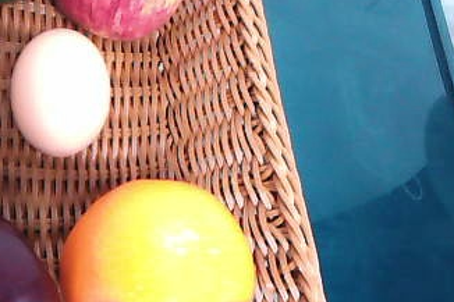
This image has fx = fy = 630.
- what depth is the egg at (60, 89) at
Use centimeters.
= 26.5
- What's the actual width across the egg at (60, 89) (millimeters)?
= 42
